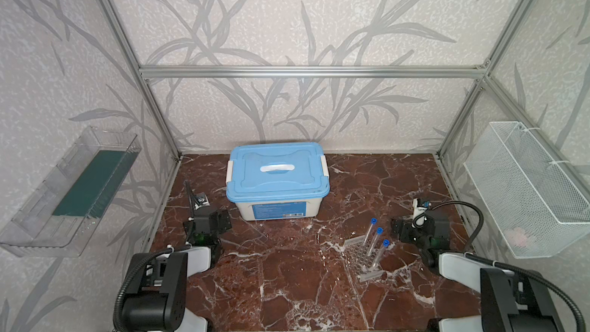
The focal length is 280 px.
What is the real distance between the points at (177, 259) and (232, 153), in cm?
54.6
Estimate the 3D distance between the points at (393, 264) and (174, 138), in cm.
100.2
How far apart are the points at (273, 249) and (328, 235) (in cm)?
20.1
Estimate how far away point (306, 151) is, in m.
0.999
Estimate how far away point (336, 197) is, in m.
1.094
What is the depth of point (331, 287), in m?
0.867
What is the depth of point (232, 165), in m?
0.956
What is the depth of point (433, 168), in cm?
119.4
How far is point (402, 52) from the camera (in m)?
0.944
